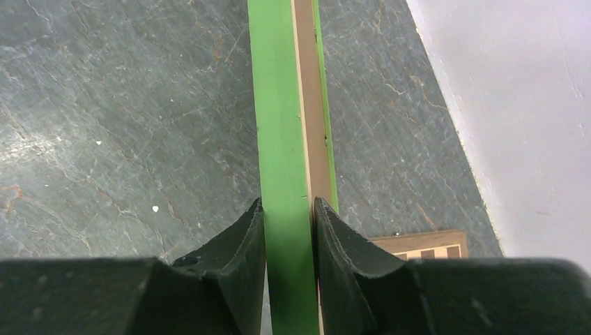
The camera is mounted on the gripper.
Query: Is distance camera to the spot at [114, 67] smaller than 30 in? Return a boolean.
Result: true
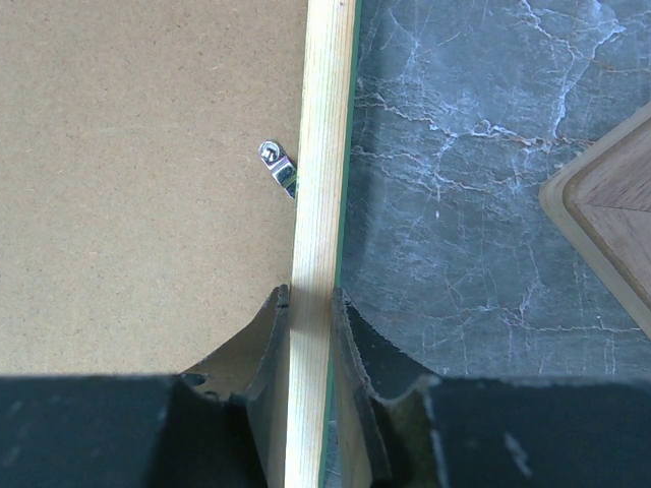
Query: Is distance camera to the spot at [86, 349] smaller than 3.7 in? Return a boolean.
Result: false
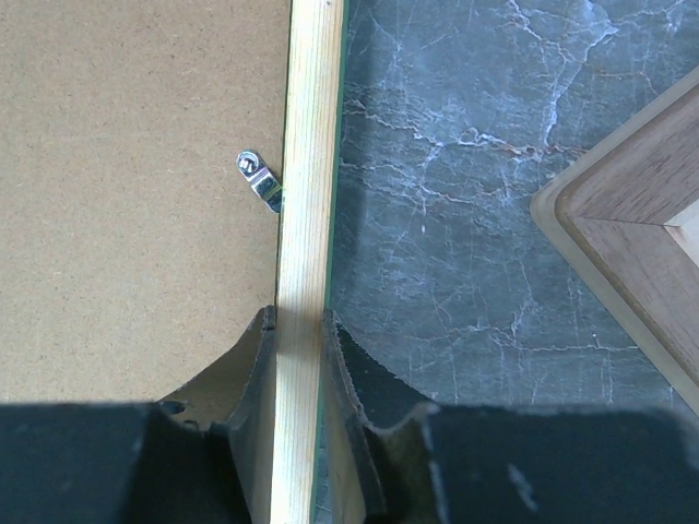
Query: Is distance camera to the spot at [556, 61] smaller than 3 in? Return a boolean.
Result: false
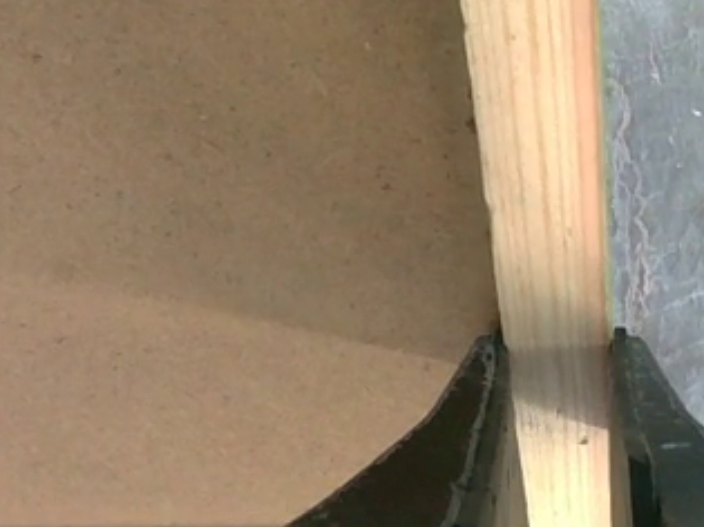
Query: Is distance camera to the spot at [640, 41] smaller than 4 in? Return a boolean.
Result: false
